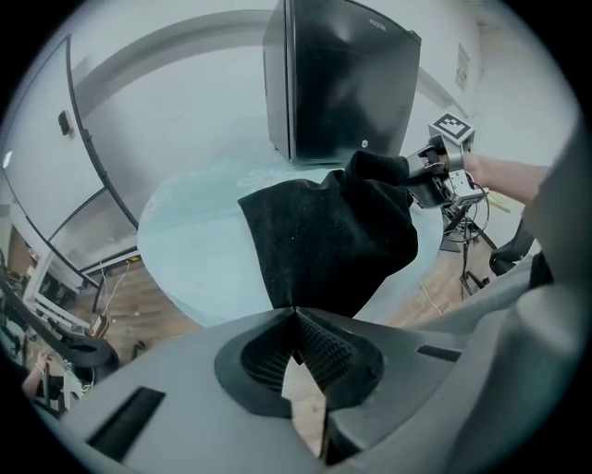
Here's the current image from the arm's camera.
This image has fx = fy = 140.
<question>How much distance separates the camera from the point at (182, 256)?</question>
<answer>18.3cm</answer>
<question>Estimate the distance between the camera and the point at (258, 112).</question>
<answer>61.6cm</answer>
<question>How much distance separates the camera from the point at (216, 285)?</question>
<answer>15.5cm</answer>
<question>Would you say the point at (249, 168) or the point at (226, 153) is farther from the camera?</question>
<answer>The point at (226, 153)</answer>
<question>As seen in the photo, which lies farther from the camera: the point at (322, 143) or the point at (244, 124)?</question>
<answer>The point at (244, 124)</answer>
<question>Next, the distance between the point at (182, 256) and the point at (249, 168).</question>
<answer>32.7cm</answer>
<question>What's the straight distance from the point at (244, 124) over to the point at (258, 112)?</question>
<answer>10.5cm</answer>
